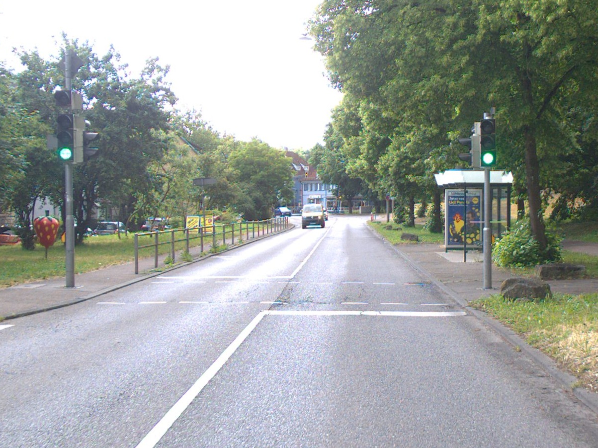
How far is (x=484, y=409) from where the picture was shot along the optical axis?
6.32 metres

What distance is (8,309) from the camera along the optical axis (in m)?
13.2

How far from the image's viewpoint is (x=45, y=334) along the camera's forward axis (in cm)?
1112

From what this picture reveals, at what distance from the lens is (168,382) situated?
7633 millimetres

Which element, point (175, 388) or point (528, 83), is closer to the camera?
point (175, 388)

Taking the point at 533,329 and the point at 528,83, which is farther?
the point at 528,83

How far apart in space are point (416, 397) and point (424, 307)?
6.66m

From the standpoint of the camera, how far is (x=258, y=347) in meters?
9.50

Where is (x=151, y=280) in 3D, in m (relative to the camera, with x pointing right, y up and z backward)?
(-3.42, -1.26, -19.06)

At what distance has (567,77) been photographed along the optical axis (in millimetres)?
21026

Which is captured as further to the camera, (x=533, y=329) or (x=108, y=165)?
(x=108, y=165)

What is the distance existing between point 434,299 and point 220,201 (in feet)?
116

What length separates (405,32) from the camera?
59.9 ft

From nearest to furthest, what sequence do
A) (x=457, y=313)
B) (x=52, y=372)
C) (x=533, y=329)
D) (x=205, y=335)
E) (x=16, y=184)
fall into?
(x=52, y=372) → (x=533, y=329) → (x=205, y=335) → (x=457, y=313) → (x=16, y=184)

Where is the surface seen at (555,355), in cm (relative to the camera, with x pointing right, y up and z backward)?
(266, -131, -818)

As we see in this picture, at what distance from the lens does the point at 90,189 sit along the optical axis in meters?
32.1

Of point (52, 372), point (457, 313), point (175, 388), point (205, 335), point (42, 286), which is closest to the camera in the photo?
point (175, 388)

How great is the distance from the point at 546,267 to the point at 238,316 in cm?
837

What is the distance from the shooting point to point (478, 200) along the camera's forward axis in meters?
28.5

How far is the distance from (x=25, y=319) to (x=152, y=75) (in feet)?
65.1

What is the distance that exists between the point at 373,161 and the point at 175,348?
35586mm

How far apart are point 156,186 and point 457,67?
56.0 ft

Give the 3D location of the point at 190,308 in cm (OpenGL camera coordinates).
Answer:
(-181, -134, -1363)
